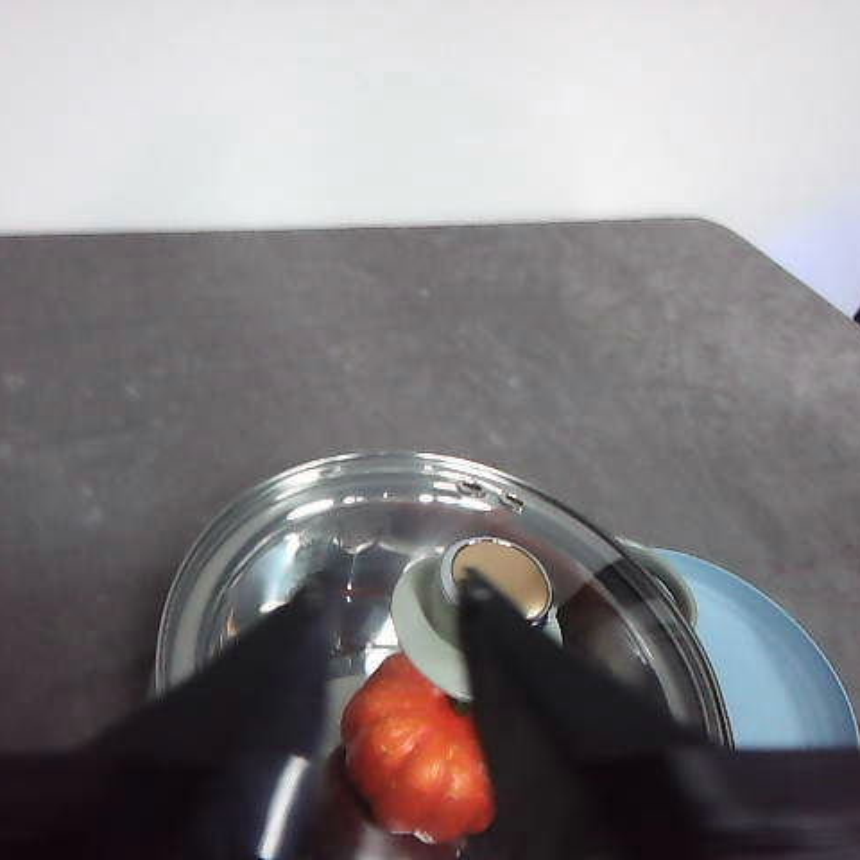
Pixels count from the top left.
In the gripper's own coordinates, how far up or down is the orange-red pumpkin at <418, 762> from its approach axis? A rough figure will do. down 17 centimeters
how much to nudge the hand left or right for the orange-red pumpkin at <418, 762>
A rough figure will do. right 1 centimeter
After going 30 centimeters forward, am I still short of the orange-red pumpkin at <418, 762>? no
